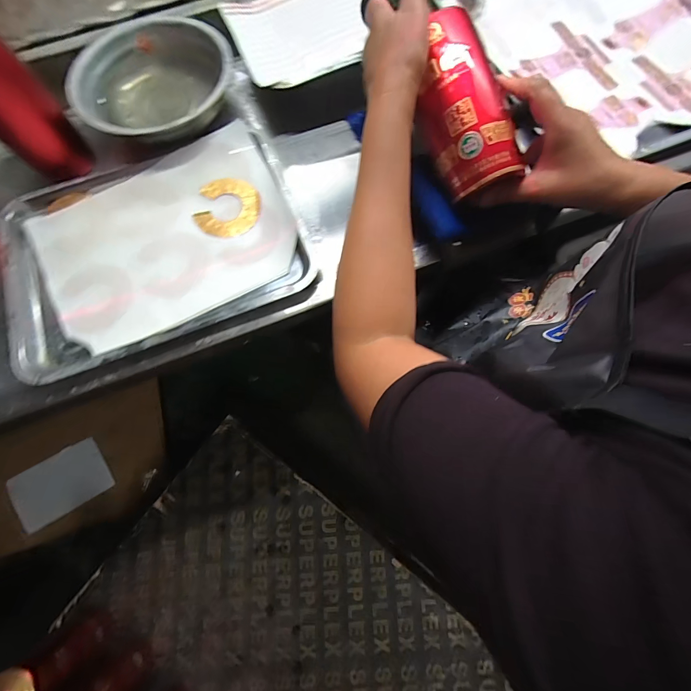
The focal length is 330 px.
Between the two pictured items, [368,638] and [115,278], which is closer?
[115,278]

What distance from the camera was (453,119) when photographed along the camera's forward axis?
313 millimetres

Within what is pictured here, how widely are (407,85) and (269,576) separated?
76.8 centimetres

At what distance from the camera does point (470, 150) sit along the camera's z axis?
31.4 centimetres

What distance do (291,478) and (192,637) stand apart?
1.039 feet

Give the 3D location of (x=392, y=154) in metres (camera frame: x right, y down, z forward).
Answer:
(0.039, -0.162, 0.281)

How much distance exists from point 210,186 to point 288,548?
0.639 meters

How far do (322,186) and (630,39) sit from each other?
0.496m

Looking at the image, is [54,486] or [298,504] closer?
[298,504]

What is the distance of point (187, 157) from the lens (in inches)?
16.89

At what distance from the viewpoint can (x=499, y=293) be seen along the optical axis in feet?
1.453

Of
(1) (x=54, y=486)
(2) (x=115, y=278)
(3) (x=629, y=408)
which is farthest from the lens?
(1) (x=54, y=486)

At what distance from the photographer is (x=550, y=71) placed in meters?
0.457

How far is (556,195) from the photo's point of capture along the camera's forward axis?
32.6cm

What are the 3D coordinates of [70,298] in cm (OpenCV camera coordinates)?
(-31.9, -5.4, 37.6)

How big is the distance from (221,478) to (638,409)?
0.696m

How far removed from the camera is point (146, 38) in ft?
1.497

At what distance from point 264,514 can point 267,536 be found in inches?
1.53

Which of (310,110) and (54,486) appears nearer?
(310,110)

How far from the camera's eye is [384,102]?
281mm

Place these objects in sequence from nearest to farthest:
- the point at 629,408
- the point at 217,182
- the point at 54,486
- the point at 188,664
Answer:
the point at 629,408, the point at 217,182, the point at 188,664, the point at 54,486

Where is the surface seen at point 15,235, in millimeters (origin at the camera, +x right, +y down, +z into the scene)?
(-408, -136, 399)

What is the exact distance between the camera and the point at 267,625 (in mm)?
607
